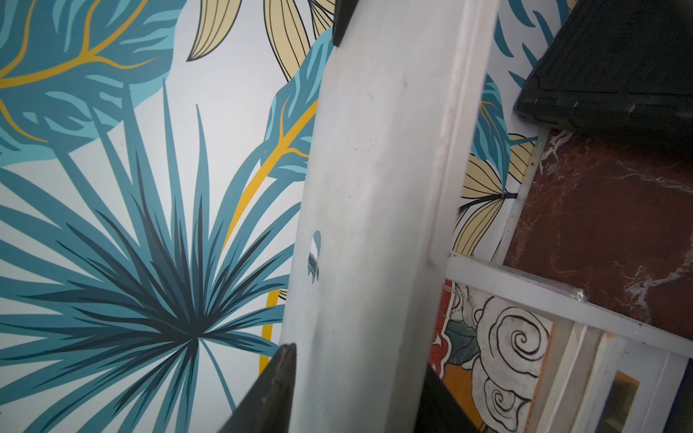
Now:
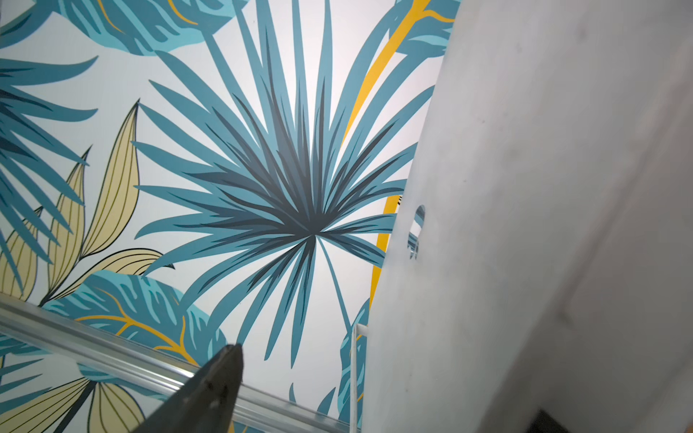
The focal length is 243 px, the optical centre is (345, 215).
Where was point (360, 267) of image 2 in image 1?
[247, 358]
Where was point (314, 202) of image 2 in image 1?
[195, 306]
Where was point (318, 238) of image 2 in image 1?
[201, 340]
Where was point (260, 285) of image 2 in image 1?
[132, 403]
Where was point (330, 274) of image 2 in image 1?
[215, 371]
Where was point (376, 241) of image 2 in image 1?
[261, 333]
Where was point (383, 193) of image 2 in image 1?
[265, 289]
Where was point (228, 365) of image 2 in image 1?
on the gripper
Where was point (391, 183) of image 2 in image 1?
[272, 279]
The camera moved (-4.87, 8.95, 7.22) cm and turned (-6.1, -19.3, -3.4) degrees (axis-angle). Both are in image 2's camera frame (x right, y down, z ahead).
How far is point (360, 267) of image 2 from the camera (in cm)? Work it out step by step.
Same point in image 1: (247, 358)
Lens distortion: small, but non-square pixels can throw off triangulation
Depth ~ 35.8 cm
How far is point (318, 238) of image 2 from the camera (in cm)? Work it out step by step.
Same point in image 1: (201, 340)
Lens distortion: small, but non-square pixels can throw off triangulation
Depth ~ 35.3 cm
